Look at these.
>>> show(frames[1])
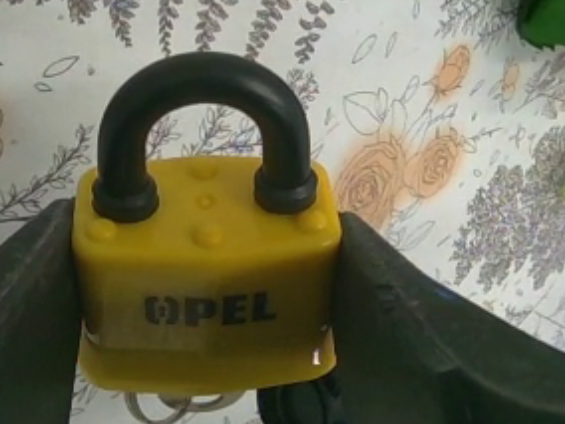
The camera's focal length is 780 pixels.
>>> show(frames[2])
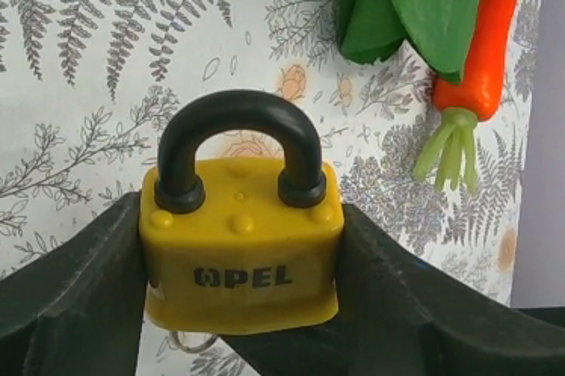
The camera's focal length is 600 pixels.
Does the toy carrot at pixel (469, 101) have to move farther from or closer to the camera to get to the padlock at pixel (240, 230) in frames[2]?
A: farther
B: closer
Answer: B
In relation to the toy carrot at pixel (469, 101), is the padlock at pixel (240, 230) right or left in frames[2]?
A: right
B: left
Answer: B
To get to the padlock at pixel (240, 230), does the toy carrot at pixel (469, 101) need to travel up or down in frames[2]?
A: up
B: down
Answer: B
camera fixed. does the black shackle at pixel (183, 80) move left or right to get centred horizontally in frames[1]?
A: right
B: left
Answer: A
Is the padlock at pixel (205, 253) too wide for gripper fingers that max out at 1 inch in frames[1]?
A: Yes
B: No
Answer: A
